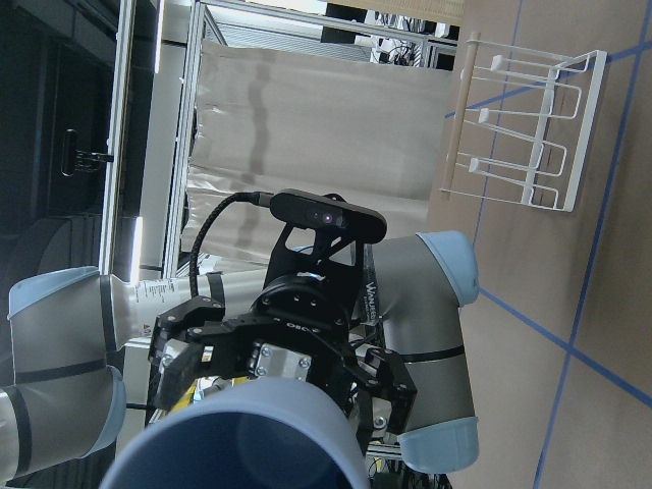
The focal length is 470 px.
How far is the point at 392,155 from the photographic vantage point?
76.24 inches

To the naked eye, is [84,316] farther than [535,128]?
No

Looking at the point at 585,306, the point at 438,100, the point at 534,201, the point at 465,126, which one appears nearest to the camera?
the point at 585,306

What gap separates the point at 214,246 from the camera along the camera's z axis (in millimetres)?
1977

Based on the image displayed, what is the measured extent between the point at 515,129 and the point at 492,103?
0.164 metres

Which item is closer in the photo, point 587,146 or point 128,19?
point 587,146

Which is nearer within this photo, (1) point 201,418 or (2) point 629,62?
(1) point 201,418

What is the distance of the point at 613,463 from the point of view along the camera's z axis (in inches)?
21.26

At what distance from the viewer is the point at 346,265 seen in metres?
0.360

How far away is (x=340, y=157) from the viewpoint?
192.3 centimetres

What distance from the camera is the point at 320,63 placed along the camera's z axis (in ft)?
6.178

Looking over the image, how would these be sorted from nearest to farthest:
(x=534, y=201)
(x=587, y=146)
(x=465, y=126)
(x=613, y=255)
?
(x=613, y=255), (x=587, y=146), (x=534, y=201), (x=465, y=126)

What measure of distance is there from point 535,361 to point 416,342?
414 millimetres

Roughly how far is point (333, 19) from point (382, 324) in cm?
173.5

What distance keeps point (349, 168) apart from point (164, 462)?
182.2cm

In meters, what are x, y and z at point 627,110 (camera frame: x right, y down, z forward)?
(0.384, -0.169, 0.598)

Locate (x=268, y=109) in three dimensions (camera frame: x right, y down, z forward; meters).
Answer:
(-0.232, -0.536, 1.888)

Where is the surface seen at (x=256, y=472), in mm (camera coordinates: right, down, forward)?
(-32, 105, 216)

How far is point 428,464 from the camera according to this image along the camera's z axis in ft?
1.315

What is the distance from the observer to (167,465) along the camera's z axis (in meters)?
0.155

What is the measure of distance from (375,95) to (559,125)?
1242 mm

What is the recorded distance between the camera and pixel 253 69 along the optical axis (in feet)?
6.133

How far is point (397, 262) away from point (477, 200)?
2.277 feet
